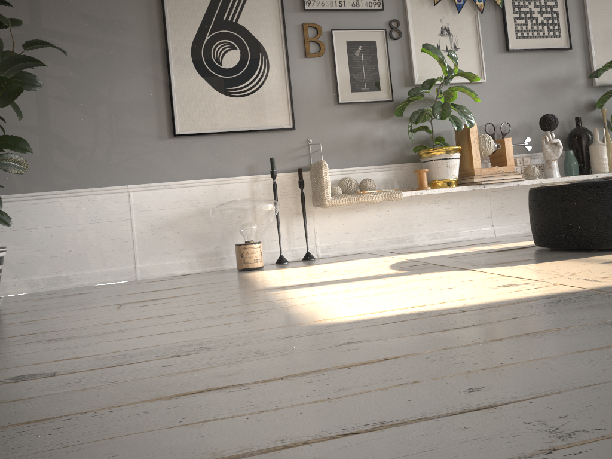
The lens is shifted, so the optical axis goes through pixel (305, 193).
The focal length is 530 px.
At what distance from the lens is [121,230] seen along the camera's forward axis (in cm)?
333

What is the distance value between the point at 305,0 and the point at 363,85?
0.71m

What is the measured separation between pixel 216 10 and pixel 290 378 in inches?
117

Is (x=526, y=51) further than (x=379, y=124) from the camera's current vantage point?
Yes

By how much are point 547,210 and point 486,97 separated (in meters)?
1.55

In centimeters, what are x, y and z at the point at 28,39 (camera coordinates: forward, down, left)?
(326, -95, 171)

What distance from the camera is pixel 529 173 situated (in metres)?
3.77

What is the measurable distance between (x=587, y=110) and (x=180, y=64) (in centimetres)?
316

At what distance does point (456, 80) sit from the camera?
3.92m

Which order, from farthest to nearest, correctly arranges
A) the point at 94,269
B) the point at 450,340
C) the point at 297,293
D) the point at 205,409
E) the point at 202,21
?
1. the point at 202,21
2. the point at 94,269
3. the point at 297,293
4. the point at 450,340
5. the point at 205,409

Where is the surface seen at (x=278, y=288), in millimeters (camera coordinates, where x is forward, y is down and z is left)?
(2350, 422, 124)

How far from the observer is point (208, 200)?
137 inches

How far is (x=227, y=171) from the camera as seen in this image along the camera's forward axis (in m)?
3.51

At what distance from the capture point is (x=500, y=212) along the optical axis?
13.0ft

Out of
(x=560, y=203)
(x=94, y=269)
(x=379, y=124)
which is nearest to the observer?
(x=560, y=203)

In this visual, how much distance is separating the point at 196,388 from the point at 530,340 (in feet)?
2.38

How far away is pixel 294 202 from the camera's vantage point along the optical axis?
360cm

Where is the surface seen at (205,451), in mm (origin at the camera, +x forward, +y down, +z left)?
(760, 371, 145)

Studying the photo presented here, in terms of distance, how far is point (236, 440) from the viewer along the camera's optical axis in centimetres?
79

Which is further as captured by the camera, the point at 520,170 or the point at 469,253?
the point at 520,170

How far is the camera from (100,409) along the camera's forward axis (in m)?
0.99

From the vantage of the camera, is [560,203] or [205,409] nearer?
[205,409]

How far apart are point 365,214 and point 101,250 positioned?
176 centimetres
